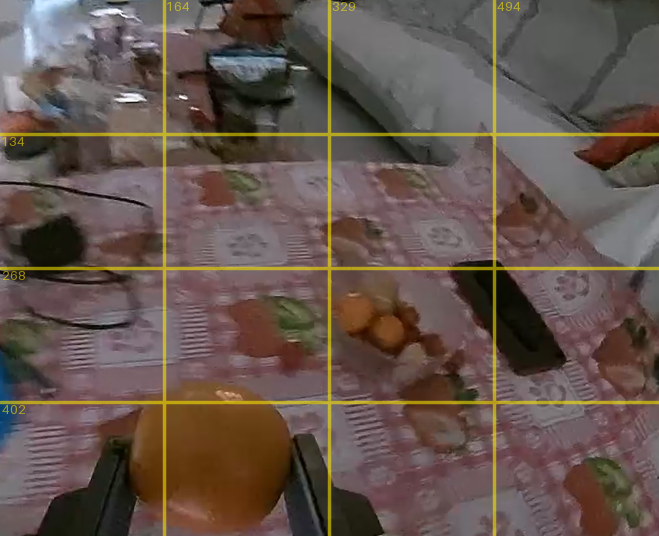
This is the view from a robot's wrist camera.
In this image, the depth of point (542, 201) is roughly 64.5 centimeters.
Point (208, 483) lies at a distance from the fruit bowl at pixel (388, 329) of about 35.4 centimeters.
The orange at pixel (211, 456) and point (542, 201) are 64.6 centimeters apart.
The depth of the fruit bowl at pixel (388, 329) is 43.9 centimeters.
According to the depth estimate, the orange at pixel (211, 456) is 9.4 centimeters from the camera.
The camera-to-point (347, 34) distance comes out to 205.6 centimeters.
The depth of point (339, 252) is 57.3 centimeters.
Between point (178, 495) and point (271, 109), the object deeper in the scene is point (271, 109).
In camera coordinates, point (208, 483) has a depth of 9.3 centimeters.
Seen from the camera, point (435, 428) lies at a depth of 40.7 centimeters.
